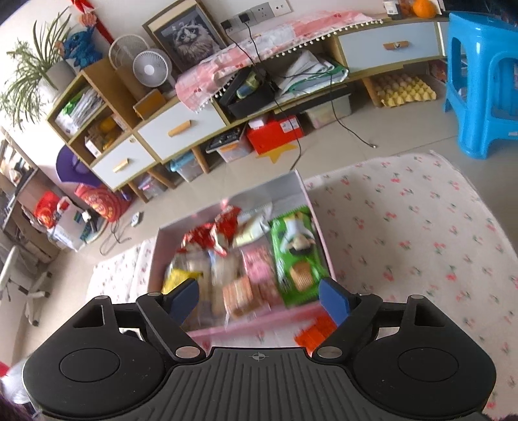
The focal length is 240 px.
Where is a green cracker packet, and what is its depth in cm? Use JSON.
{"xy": [301, 269], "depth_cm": 23.3}
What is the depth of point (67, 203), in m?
1.289
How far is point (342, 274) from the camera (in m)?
0.250
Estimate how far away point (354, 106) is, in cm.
92.9
